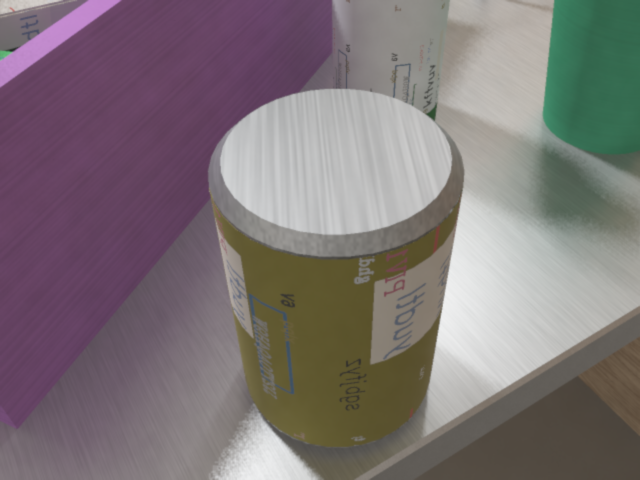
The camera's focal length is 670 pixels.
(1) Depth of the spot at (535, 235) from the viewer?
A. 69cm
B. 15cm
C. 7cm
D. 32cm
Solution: D
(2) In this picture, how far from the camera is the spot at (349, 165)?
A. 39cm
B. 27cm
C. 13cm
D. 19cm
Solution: D
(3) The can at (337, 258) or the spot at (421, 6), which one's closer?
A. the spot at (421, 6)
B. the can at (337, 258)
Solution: B
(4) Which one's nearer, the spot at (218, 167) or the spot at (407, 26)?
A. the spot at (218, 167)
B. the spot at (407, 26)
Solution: A
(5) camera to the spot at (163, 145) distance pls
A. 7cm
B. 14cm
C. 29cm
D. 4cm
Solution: C
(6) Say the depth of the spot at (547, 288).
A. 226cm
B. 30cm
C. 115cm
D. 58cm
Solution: B
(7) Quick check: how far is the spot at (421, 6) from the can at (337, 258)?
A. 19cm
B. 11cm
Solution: A
